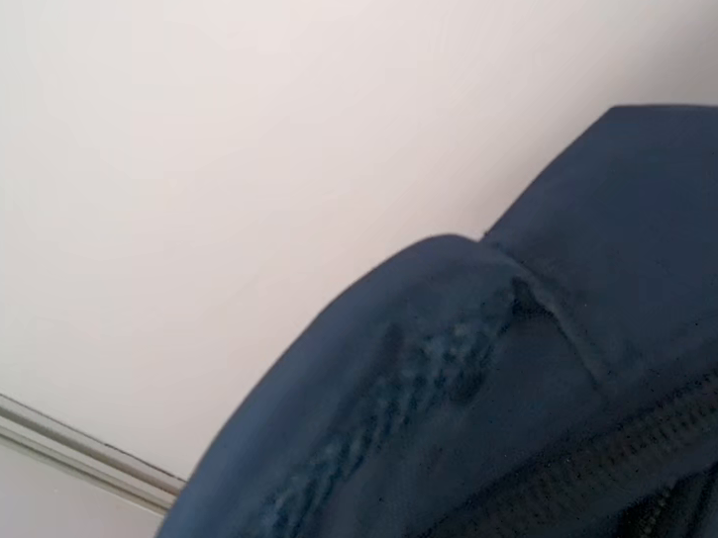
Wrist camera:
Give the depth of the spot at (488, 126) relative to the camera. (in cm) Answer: 45.2 cm
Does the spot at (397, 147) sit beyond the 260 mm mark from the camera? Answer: Yes
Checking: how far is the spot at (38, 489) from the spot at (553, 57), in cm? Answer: 59.1 cm
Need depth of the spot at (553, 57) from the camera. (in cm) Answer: 42.1 cm
